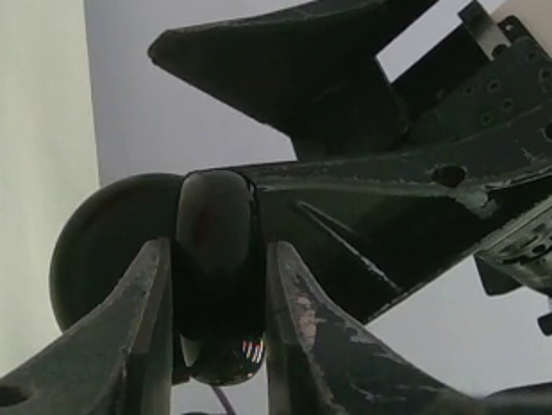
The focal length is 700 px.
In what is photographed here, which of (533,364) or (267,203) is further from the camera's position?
(533,364)

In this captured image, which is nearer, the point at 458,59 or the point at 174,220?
the point at 174,220

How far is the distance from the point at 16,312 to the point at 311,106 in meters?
0.29

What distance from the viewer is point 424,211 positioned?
221 mm

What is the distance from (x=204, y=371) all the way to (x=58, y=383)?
0.07m

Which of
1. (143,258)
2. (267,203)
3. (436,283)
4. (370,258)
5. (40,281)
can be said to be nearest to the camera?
(143,258)

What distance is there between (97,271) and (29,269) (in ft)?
1.23

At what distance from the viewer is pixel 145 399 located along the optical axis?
7.1 centimetres

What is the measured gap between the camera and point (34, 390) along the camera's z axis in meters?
0.07

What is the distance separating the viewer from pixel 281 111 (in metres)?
0.29

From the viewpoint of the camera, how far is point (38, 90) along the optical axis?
51.8 cm

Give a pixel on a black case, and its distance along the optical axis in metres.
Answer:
(218, 269), 0.141 metres

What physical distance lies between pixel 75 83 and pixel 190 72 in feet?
1.35

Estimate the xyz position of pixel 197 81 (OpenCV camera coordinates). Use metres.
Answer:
(-0.030, -0.048, 0.262)

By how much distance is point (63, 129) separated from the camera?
1.941 ft

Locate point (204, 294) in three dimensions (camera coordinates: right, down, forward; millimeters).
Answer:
(-14, 17, 140)

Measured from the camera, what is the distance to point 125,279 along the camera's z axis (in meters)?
0.12

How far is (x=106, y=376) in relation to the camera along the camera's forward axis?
7.9cm
